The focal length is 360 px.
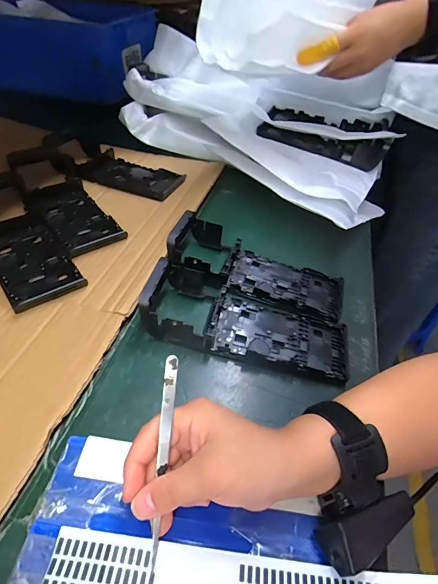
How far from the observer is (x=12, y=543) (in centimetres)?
24.1

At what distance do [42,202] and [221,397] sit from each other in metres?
0.372

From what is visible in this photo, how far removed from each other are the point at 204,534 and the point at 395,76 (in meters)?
0.780

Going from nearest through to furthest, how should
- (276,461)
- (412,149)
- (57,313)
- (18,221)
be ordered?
(276,461), (57,313), (18,221), (412,149)

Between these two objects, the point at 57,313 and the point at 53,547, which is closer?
the point at 53,547

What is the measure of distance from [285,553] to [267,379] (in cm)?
14.2

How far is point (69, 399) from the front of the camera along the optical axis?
29.9 centimetres

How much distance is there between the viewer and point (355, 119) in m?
0.741

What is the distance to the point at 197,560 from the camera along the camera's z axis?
0.776 feet

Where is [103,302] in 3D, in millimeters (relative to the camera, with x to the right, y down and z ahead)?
(-123, 11, 382)

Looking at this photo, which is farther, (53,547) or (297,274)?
(297,274)

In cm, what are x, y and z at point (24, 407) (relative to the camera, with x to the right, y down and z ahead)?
(-15.9, 9.4, 29.6)

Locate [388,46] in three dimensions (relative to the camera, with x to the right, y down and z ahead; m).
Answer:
(0.241, -0.349, 0.513)

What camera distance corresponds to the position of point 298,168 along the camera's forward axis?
0.569 meters

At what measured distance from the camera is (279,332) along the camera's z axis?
390 millimetres

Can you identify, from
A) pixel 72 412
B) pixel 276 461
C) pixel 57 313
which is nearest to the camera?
pixel 276 461

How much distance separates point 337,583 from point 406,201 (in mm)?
676

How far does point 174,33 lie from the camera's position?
673mm

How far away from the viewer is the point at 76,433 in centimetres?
28.9

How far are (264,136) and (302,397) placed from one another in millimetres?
473

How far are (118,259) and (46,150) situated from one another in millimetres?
246

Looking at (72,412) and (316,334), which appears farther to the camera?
(316,334)

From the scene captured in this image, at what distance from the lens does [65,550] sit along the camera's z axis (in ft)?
0.761
